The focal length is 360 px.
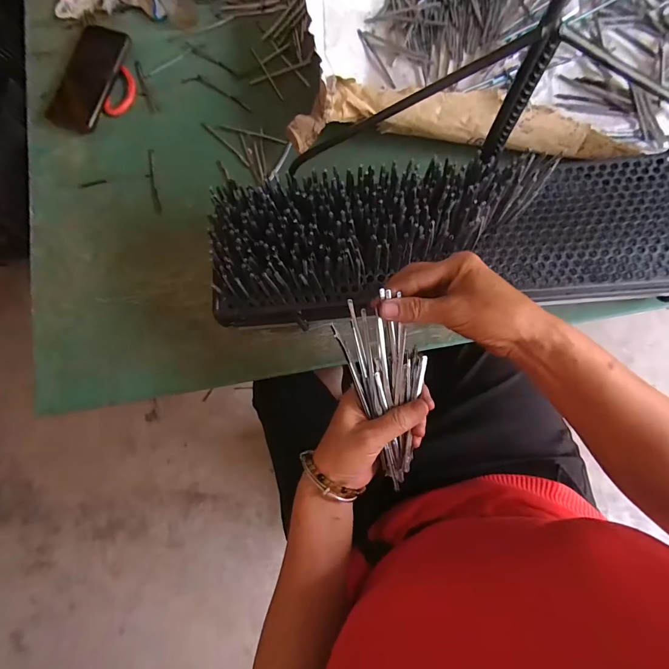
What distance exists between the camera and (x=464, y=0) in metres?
0.517

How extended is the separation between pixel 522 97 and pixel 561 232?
145mm

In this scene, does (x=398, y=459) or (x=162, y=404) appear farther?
(x=162, y=404)

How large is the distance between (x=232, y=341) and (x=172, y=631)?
1041mm

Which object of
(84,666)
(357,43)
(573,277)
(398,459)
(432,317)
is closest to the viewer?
(432,317)

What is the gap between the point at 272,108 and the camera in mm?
529

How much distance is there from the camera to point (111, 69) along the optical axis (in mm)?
546

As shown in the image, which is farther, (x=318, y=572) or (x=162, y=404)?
(x=162, y=404)

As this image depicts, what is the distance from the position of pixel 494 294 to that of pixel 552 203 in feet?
0.645

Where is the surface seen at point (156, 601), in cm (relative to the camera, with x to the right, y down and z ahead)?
(-49.0, 73.6, 99.3)

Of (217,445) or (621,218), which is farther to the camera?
(217,445)

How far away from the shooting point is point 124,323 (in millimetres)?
500

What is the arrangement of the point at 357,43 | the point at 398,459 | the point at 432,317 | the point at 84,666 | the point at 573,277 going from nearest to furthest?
the point at 432,317
the point at 398,459
the point at 573,277
the point at 357,43
the point at 84,666

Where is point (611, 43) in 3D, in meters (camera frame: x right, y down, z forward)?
(0.388, -0.409, 0.505)

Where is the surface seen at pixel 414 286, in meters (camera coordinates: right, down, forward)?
(0.068, -0.041, 0.303)

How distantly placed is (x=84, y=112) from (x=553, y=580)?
30.89 inches

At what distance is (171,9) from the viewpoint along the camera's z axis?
55.9cm

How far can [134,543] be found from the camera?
1050 mm

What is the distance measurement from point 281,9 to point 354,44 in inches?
5.58

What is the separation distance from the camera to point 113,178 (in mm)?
528

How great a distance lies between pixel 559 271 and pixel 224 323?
1.187 ft

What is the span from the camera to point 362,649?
0.813 feet

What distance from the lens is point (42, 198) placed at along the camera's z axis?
0.512m
